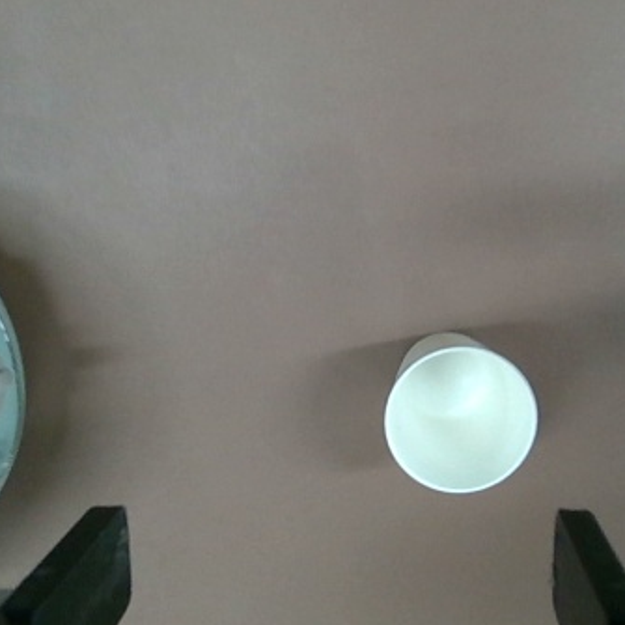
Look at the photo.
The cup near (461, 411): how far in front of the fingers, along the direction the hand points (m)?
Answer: The cup near (461, 411): 0.276 metres.
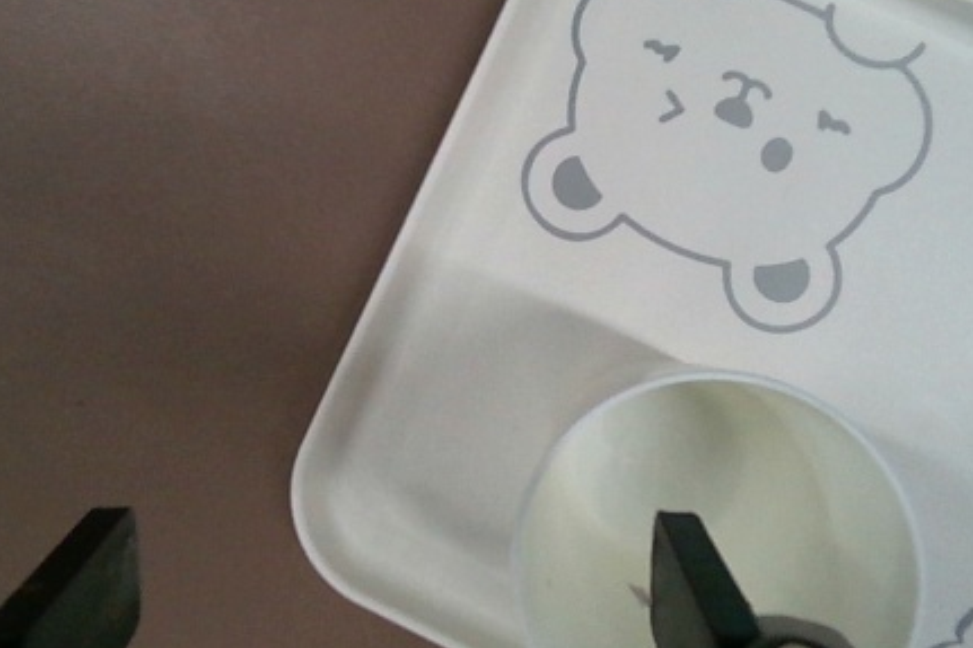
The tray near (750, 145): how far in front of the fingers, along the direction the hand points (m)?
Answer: The tray near (750, 145): 0.085 metres.
